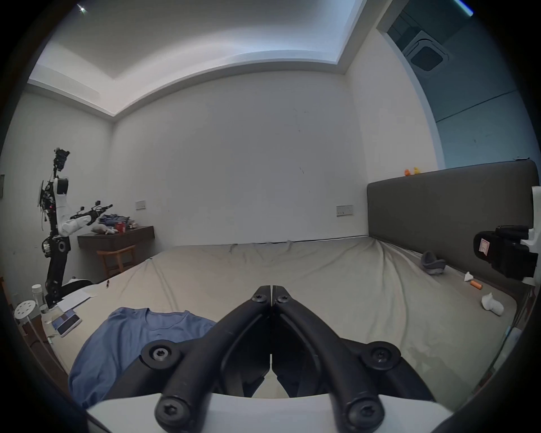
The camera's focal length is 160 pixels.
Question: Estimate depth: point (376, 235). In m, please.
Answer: Its depth is about 1.26 m.

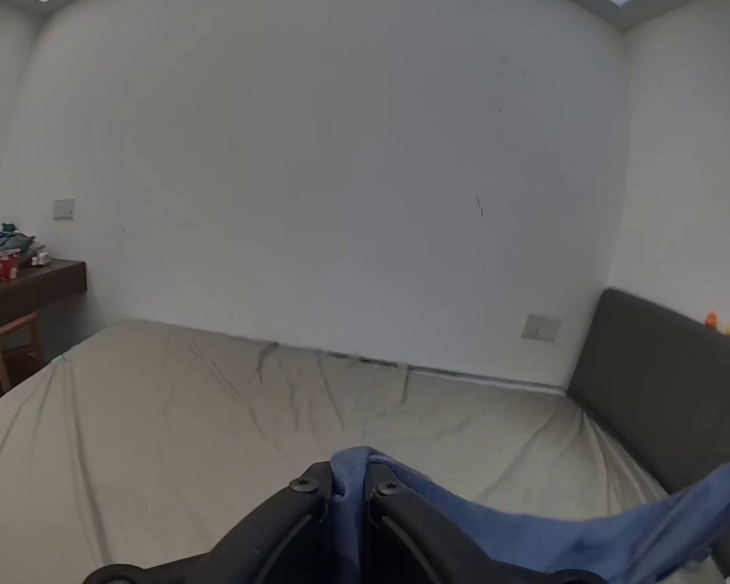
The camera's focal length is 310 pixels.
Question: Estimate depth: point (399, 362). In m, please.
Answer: Its depth is about 1.17 m.

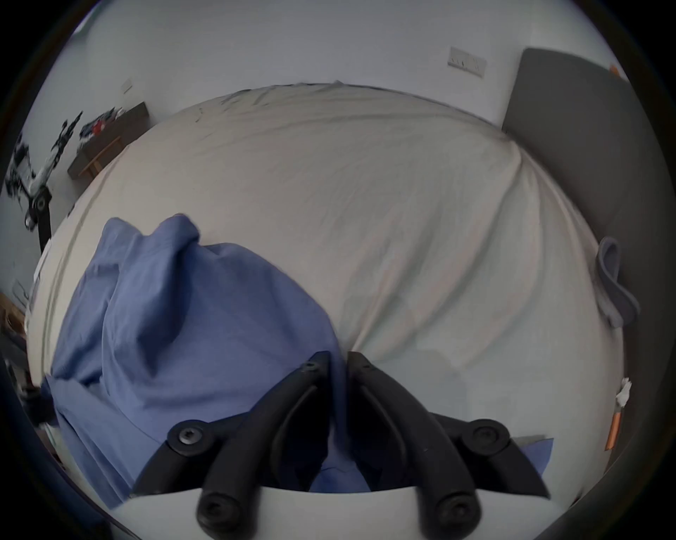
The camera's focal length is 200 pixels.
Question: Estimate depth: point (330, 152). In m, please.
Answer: Its depth is about 0.25 m.

